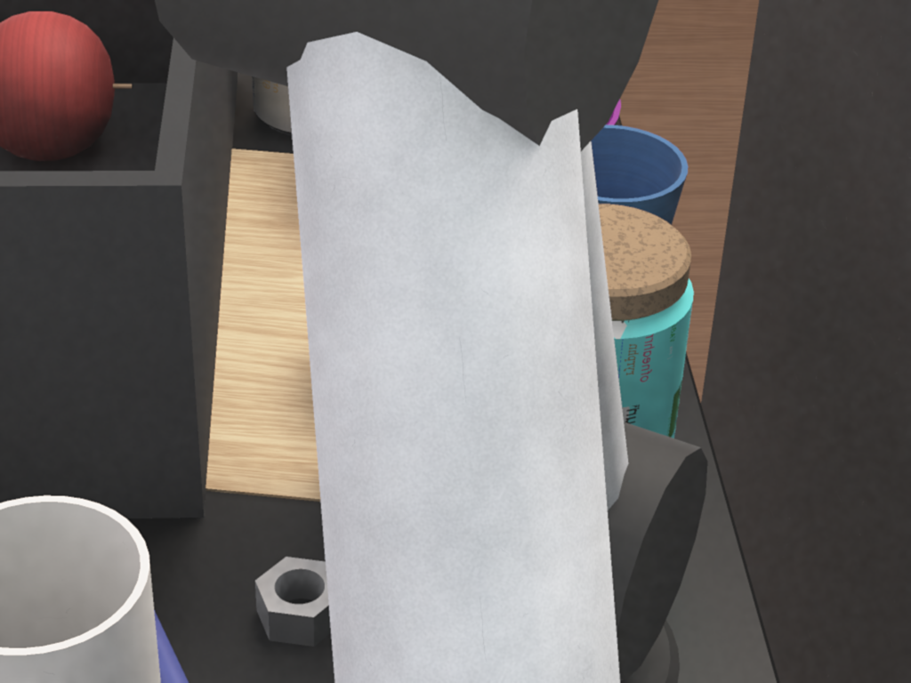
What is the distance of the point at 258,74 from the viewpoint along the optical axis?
42.2cm

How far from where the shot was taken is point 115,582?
0.659 m

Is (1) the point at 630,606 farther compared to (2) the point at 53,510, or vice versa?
(2) the point at 53,510

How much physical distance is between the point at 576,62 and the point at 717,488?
448mm

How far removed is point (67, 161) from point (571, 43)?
0.676 m

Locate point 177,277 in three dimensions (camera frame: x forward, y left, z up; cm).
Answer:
(71.5, 11.0, 2.5)

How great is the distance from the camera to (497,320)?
38.6cm

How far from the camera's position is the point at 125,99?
42.54 inches

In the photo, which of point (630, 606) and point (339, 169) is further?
point (630, 606)

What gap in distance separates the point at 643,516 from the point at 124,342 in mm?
244

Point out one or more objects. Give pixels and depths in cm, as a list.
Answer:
- nut (290, 615): 72.2 cm

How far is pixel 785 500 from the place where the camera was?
1.380 m

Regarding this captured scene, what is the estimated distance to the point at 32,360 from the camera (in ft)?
2.411

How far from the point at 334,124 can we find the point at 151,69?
727mm

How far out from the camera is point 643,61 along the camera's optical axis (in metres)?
3.017

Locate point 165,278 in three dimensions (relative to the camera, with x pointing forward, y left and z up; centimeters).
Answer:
(71.5, 11.5, 2.5)

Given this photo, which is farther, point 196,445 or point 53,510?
point 196,445

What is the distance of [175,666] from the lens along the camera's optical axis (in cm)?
70.4
